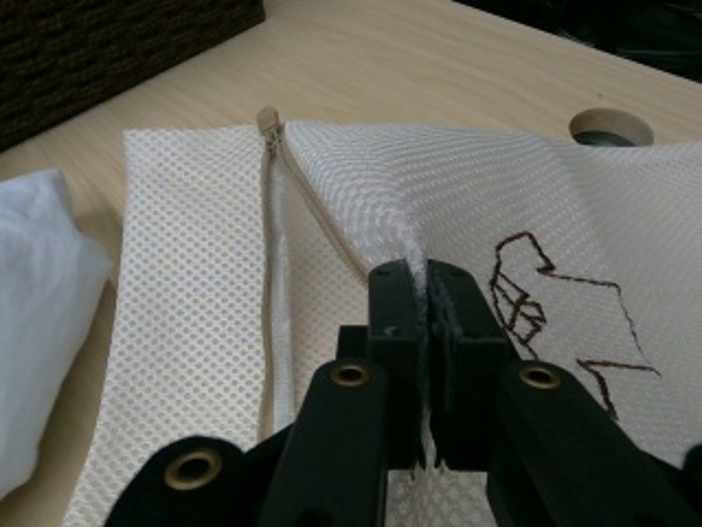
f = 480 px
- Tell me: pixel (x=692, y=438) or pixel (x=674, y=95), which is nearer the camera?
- Pixel (x=692, y=438)
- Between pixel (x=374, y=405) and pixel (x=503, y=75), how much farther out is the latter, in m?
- 0.272 m
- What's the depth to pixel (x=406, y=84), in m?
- 0.339 m
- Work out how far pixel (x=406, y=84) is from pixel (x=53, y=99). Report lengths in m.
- 0.248 m
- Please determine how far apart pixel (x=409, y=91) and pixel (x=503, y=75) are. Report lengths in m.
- 0.069 m
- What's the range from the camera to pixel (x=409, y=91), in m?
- 0.334 m
